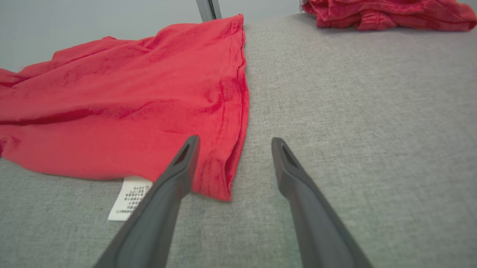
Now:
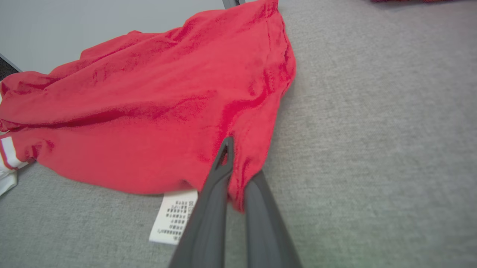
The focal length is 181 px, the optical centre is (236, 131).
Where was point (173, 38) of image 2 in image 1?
[145, 46]
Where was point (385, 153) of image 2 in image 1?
[301, 147]
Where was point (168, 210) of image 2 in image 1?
[127, 195]
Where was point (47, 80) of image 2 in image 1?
[16, 78]
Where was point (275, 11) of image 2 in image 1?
[240, 29]
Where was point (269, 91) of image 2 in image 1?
[224, 100]
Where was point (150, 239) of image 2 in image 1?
[108, 219]
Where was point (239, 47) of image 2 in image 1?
[204, 58]
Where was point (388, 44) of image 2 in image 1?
[320, 63]
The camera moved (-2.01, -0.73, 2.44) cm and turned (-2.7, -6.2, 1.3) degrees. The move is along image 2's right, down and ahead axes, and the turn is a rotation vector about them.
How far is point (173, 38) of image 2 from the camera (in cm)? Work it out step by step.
In image 1: (145, 46)
Lens distortion: small
Corrected for the turn = (145, 46) rotated by (2.7, 6.2, -1.3) degrees = (165, 42)
Disparity in x = 165 - 173 = -8 px, too small to triangulate
Depth by eye: about 23.1 cm
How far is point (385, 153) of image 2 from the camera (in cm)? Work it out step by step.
In image 1: (301, 147)
Lens distortion: small
Corrected for the turn = (301, 147) rotated by (2.7, 6.2, -1.3) degrees = (324, 137)
Disparity in x = 324 - 385 = -61 px
Pixels from centre = 324 - 236 = 88 px
Depth = (focal length * move right - pixels from centre * move ahead) / disparity = (181 * (-2.01) - 88 * 2.44) / (-61) = (-363.81 - 214.72) / (-61) = -578.53 / (-61) = 9.5 cm
